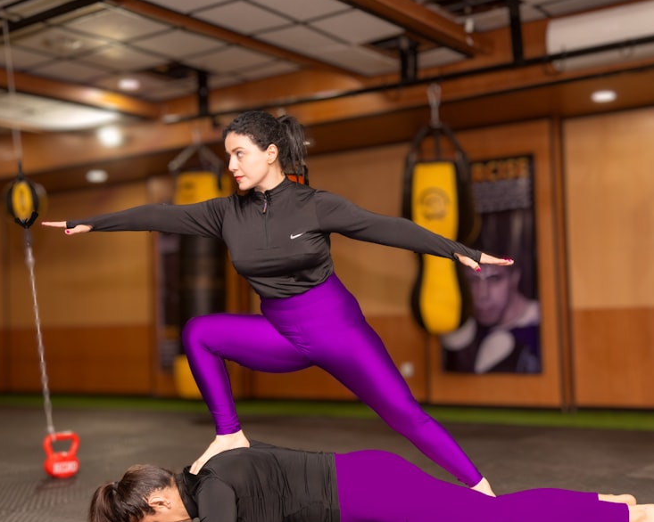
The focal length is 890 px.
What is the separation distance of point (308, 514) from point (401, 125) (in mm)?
5237

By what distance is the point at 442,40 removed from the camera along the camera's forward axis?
6.00 m

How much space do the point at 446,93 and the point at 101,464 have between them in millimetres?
3660

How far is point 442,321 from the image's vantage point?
20.2ft

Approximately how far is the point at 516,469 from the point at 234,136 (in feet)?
8.57

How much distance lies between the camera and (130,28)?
20.1 feet

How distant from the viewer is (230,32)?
6.19 m

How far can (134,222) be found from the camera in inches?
118

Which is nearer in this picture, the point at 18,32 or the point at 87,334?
the point at 18,32

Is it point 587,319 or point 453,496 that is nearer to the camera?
point 453,496

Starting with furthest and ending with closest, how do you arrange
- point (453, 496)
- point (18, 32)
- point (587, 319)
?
1. point (587, 319)
2. point (18, 32)
3. point (453, 496)

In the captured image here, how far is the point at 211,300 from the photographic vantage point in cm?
676

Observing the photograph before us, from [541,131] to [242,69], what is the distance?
252cm

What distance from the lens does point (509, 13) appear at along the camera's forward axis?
6124 millimetres

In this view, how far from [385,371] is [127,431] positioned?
418 centimetres

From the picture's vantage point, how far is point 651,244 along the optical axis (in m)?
6.98

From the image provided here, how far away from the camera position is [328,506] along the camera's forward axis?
258 centimetres

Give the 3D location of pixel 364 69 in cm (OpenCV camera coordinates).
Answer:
(30, -152, 702)

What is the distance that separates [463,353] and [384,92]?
2.32 meters

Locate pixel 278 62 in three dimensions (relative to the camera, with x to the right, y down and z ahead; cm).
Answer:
(-39, -161, 718)

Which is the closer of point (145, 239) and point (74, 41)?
point (74, 41)

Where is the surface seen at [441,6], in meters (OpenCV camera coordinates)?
(0.77, -1.72, 5.98)

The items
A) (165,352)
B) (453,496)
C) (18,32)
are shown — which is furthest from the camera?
(165,352)
